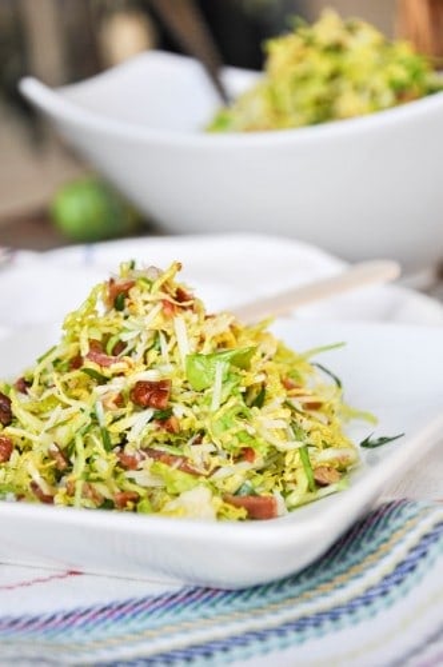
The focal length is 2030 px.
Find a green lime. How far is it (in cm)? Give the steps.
Position in the image: (92, 211)
Opposite edges: (52, 203), (140, 220)
Apparent size = sqrt((140 - 52)**2 + (220 - 203)**2) = 90 px
Physical size ~ 5.1 cm
Distance = focal length * physical size / apparent size = 2030 * 5.1 / 90 = 115.0 cm
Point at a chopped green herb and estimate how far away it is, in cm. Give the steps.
Position in the image: (378, 440)
Opposite edges: (360, 444), (403, 434)
Apparent size = sqrt((403 - 360)**2 + (444 - 434)**2) = 44 px
Physical size ~ 1.6 cm
Distance = focal length * physical size / apparent size = 2030 * 1.6 / 44 = 73.8 cm
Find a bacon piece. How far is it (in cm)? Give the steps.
Position in the image: (172, 460)
Opposite edges: (143, 450), (204, 474)
Apparent size = sqrt((204 - 143)**2 + (474 - 450)**2) = 66 px
Physical size ~ 2.2 cm
Distance = focal length * physical size / apparent size = 2030 * 2.2 / 66 = 67.7 cm
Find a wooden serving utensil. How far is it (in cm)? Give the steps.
Position in the image: (319, 290)
Opposite edges: (235, 315), (399, 266)
Apparent size = sqrt((399 - 235)**2 + (315 - 266)**2) = 171 px
Physical size ~ 7.3 cm
Distance = focal length * physical size / apparent size = 2030 * 7.3 / 171 = 86.7 cm
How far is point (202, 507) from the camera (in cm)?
65.2
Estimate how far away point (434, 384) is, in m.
0.765
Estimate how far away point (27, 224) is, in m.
1.196
